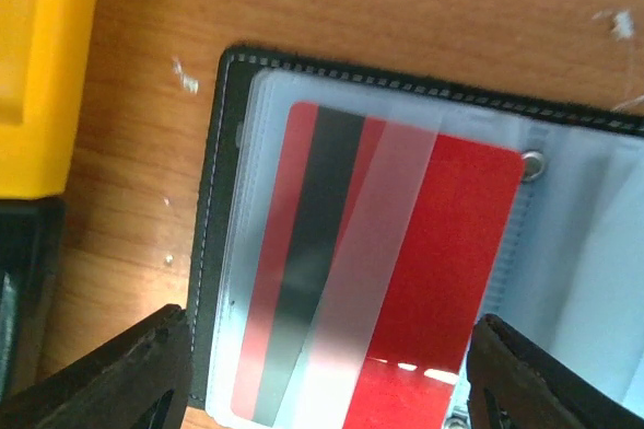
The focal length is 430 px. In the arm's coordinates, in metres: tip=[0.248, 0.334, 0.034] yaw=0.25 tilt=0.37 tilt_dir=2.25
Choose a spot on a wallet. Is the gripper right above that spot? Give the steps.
Wallet: pixel (383, 207)
Where the gripper would land: (340, 309)
Error right in the image ~ 0.011 m
Error up in the image ~ 0.025 m
Image right, in the arm's axes = (cos(yaw), sin(yaw)) = (cos(0.25), sin(0.25)) = (0.969, 0.247)
Image up, in the arm's axes = (-sin(yaw), cos(yaw)) = (-0.247, 0.969)
Move = error right * image right + error up * image up = 0.011 * (0.969, 0.247) + 0.025 * (-0.247, 0.969) = (0.004, 0.027) m
Goal = tip + move = (0.248, 0.334) + (0.004, 0.027) = (0.252, 0.361) m
Distance to move = sqrt(0.004**2 + 0.027**2) = 0.027 m
Lined up (within 0.02 m)? 0.027 >= 0.02, so no
